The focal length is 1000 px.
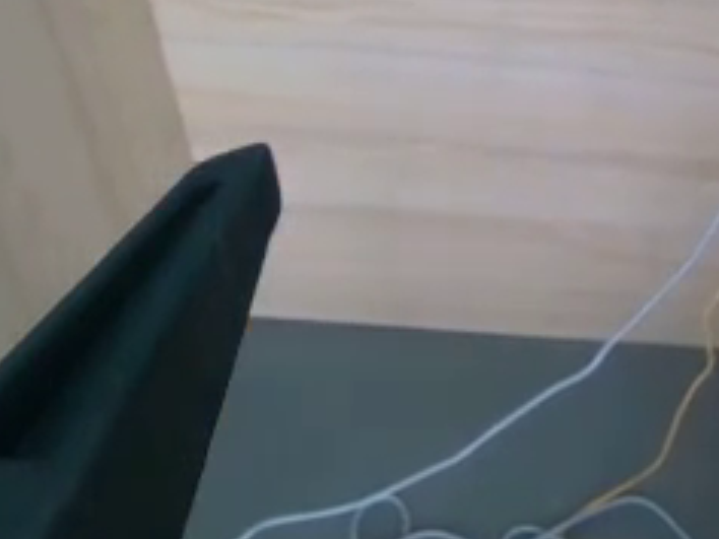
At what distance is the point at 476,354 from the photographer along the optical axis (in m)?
1.289

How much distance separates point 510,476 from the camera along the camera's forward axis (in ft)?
3.898

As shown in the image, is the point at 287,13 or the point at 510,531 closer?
the point at 287,13

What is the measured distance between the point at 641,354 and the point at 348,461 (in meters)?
0.377

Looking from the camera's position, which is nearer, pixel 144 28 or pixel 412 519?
pixel 144 28

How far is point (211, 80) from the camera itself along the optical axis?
1.083 metres

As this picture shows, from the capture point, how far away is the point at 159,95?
1.063 m

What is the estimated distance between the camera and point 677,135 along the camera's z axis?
1011 millimetres

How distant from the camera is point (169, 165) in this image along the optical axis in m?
1.117

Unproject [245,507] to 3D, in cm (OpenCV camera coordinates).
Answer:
(-11.7, 26.5, 121.4)

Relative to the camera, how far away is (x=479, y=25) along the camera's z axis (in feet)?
3.164

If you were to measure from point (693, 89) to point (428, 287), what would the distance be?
0.437m

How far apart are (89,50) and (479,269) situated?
0.510 metres

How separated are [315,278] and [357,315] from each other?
0.081 metres

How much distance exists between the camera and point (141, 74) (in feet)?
3.351

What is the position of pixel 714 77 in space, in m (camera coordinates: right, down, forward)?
(0.344, -0.186, 0.948)

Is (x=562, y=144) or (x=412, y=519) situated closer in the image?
(x=562, y=144)

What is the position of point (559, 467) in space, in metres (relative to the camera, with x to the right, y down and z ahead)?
(0.233, 0.233, 1.184)

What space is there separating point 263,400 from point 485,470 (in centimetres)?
28.4

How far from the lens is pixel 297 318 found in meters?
1.358

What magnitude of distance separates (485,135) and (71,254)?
0.406 m
